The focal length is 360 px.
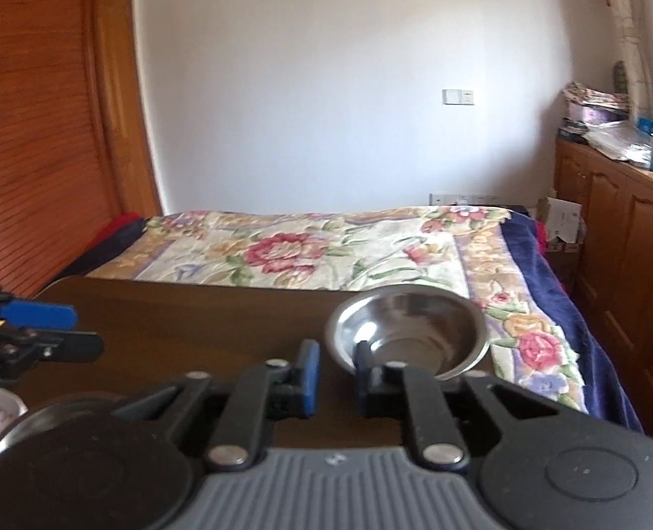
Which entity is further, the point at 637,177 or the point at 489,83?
the point at 489,83

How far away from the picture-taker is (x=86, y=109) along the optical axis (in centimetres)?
104.4

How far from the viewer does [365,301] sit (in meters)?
0.322

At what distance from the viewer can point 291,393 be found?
3.74 inches

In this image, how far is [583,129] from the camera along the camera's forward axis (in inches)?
53.01

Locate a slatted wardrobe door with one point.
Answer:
(16,137)

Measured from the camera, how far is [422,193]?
1.968 meters

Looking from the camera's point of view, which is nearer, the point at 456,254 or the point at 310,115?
the point at 456,254

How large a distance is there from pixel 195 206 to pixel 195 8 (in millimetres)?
1312

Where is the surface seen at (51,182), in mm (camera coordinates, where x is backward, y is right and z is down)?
(-928, -908, -269)

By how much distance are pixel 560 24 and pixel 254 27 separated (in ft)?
5.589

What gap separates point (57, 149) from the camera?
94.2cm

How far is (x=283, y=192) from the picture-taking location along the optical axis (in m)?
2.143

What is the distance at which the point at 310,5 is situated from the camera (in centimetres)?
161.6

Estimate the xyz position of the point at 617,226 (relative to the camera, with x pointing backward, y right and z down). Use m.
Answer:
(-1.100, 1.145, -0.152)

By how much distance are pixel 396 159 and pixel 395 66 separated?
519 millimetres

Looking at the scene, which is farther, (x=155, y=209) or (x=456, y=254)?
(x=155, y=209)

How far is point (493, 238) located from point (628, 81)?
1185 millimetres
